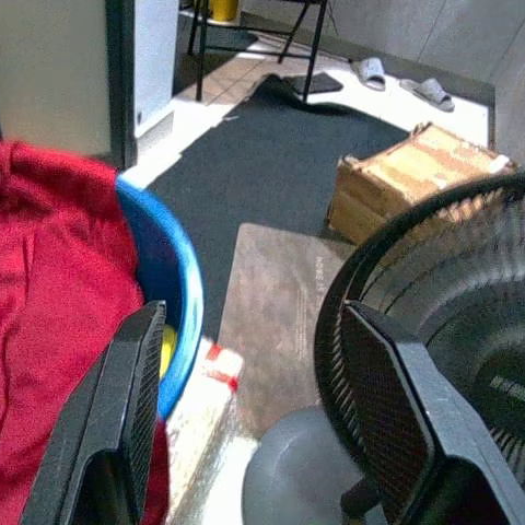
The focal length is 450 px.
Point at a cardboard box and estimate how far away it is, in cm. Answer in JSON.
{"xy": [378, 186], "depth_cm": 102.3}
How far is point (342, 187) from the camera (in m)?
1.103
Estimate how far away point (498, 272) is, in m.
0.328
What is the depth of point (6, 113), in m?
1.001
